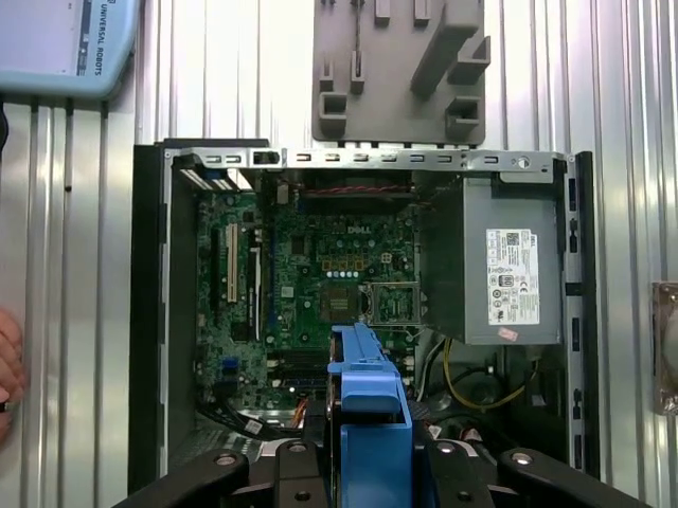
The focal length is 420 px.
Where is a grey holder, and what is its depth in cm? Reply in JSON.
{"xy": [385, 53], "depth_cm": 49.9}
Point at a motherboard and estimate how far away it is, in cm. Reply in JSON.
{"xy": [286, 272], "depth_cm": 47.4}
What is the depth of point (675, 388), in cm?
50.1
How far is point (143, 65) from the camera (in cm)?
49.6
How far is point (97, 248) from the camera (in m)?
0.484
